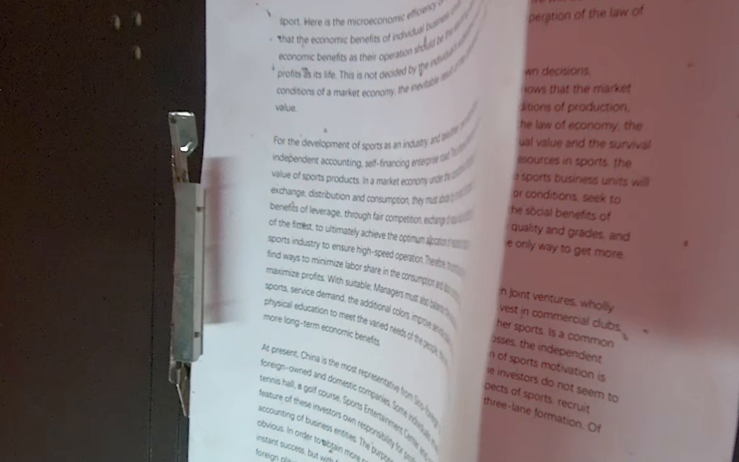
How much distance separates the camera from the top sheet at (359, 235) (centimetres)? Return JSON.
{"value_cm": 17.8}
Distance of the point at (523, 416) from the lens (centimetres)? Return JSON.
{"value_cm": 14.3}
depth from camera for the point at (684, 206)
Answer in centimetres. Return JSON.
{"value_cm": 12.3}
